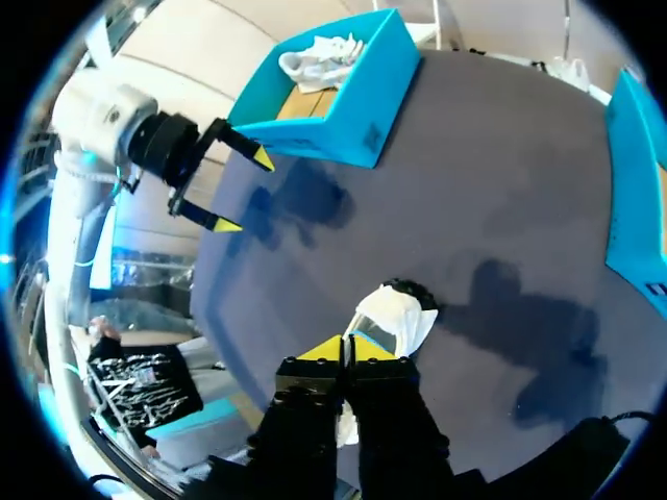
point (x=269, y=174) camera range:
0.49 metres
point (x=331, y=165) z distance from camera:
0.39 metres
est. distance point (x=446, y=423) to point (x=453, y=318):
0.18 metres
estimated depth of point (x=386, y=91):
0.27 metres
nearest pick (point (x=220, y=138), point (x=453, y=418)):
Point (x=220, y=138)
